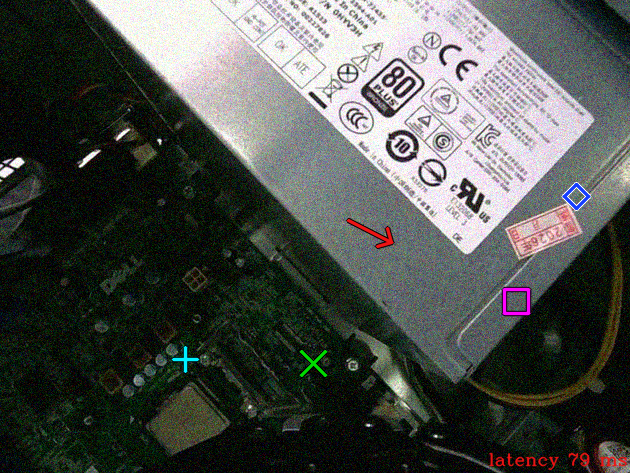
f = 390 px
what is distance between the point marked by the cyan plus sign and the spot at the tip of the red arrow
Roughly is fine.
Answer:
166 millimetres
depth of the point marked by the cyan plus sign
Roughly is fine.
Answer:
207 millimetres
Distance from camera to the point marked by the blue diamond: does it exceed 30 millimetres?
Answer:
yep
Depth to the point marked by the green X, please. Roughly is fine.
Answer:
212 millimetres
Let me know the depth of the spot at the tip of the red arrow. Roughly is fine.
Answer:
78 millimetres
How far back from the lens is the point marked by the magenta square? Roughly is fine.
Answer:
77 millimetres
